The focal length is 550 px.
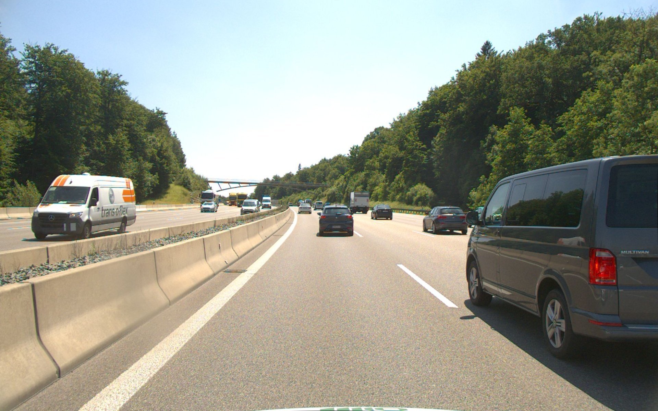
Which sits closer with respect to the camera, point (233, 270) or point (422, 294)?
point (422, 294)

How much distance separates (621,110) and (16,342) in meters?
47.2

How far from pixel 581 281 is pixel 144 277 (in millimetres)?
5555

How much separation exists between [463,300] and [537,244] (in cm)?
301

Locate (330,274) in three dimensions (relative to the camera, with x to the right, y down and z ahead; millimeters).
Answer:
(-87, 1531, 12275)

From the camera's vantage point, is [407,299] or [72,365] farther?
[407,299]

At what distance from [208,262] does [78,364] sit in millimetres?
6764

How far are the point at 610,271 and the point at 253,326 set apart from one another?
4.19 metres

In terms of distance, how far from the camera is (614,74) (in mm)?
61391

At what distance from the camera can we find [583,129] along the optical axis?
5223 cm

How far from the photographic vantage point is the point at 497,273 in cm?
770

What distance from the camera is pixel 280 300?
8905 millimetres

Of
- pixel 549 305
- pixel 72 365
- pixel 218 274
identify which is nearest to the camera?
pixel 72 365

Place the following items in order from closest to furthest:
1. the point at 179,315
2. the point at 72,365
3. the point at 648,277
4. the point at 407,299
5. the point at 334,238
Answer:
the point at 648,277 → the point at 72,365 → the point at 179,315 → the point at 407,299 → the point at 334,238

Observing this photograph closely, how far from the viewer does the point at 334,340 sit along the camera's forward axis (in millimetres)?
6239

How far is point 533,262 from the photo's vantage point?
6272 millimetres

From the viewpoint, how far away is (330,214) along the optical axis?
2537 centimetres

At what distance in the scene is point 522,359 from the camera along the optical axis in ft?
18.2

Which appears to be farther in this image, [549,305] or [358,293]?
[358,293]

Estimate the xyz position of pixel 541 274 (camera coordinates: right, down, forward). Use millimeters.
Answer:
(2262, 755, 6041)

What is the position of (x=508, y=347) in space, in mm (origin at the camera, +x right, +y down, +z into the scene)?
(1903, 1510, 6052)

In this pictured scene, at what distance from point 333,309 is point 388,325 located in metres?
1.22

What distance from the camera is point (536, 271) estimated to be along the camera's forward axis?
625cm
